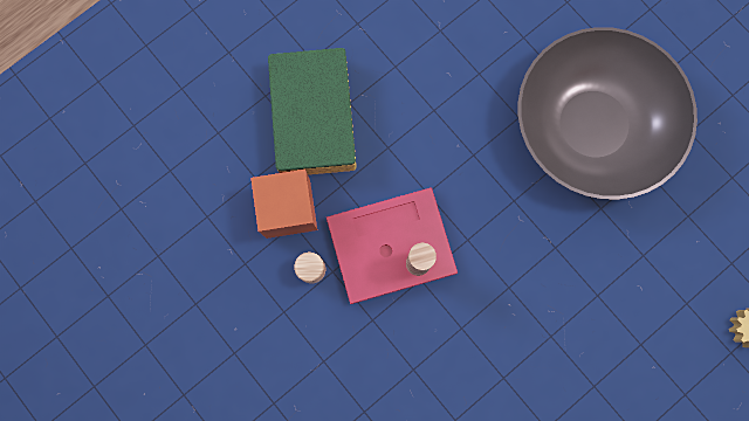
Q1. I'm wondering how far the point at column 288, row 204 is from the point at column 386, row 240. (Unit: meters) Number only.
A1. 0.099

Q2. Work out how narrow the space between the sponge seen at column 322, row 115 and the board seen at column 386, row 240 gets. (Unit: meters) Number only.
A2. 0.038

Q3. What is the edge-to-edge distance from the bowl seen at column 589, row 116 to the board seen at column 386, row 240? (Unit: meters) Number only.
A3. 0.095

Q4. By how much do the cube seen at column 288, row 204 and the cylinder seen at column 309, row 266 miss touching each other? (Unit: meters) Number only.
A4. 0.023

